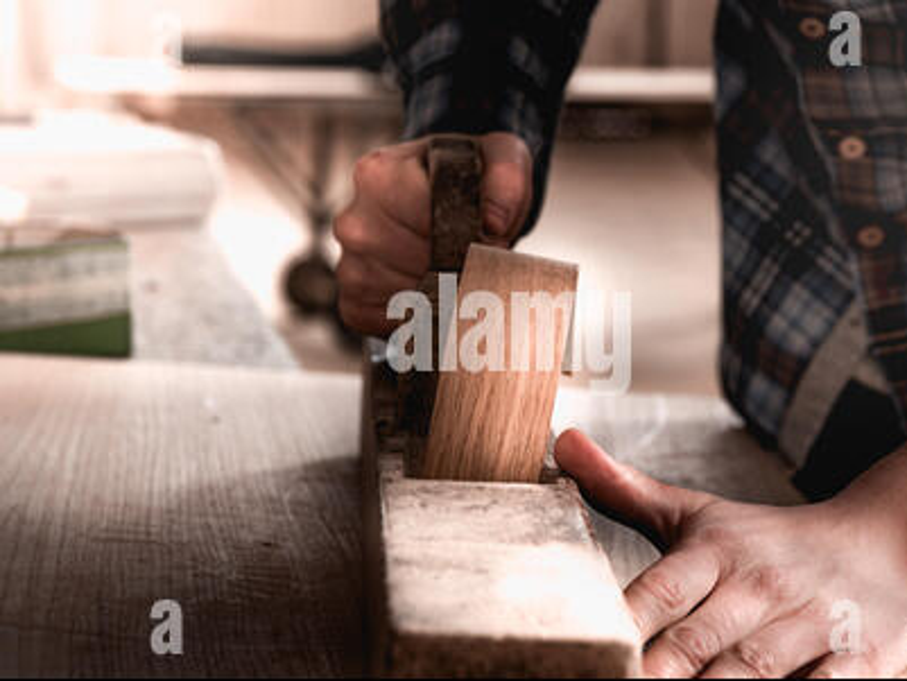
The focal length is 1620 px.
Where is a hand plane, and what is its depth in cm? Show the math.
Pixel: (480, 476)
Edges: (453, 136), (498, 675)
Span in pixels = √((498 − 453)² + (675 − 136)²) = 541 px
Actual span ≈ 15.0 cm
Depth = focal length × actual span ÷ span in pixels = 1620 × 15.0 ÷ 541 = 44.9 cm
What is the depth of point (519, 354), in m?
0.465
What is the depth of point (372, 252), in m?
0.628
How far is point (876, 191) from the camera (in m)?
0.680
